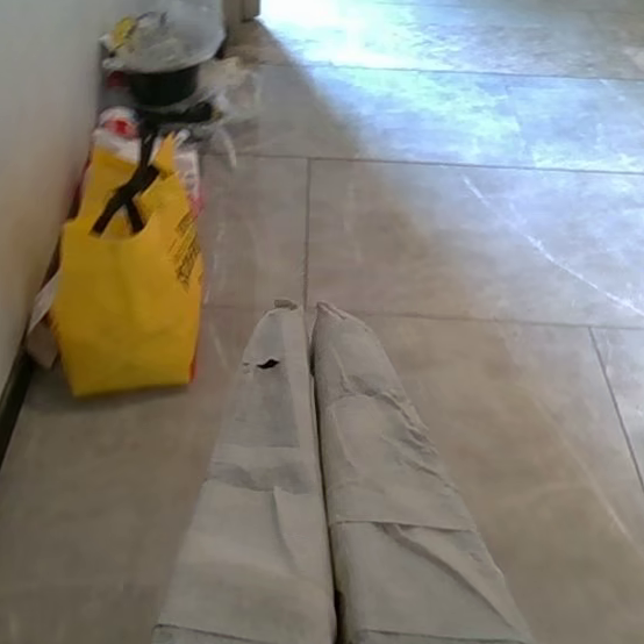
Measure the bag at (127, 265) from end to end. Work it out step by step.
Real size ≈ 29.3 cm
Opposite edges: (127, 162), (127, 388)
Apparent size = 388 − 162 = 226 px
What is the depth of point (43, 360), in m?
1.021
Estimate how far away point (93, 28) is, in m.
1.276
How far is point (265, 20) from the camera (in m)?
1.840
